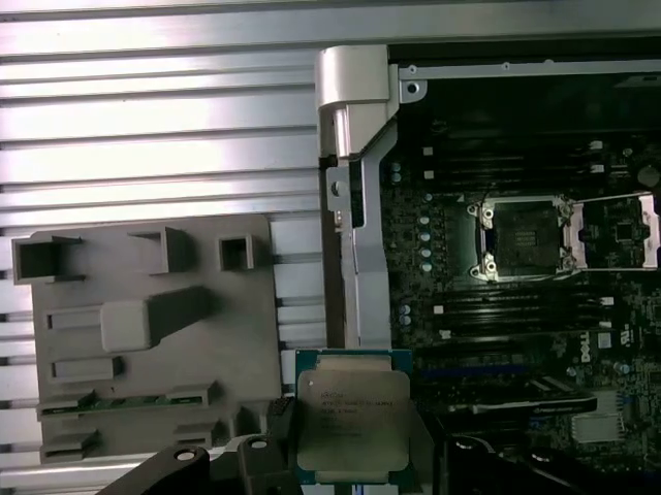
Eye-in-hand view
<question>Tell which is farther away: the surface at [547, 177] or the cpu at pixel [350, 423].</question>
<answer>the surface at [547, 177]</answer>
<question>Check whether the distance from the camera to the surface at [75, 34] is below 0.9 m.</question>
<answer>yes</answer>
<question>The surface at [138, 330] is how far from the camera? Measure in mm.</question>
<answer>230 mm</answer>
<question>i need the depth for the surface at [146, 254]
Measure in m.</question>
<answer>0.370 m</answer>
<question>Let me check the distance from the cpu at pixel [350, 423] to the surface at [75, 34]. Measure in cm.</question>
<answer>42.7 cm</answer>
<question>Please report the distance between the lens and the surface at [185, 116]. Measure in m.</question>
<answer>0.378 m</answer>
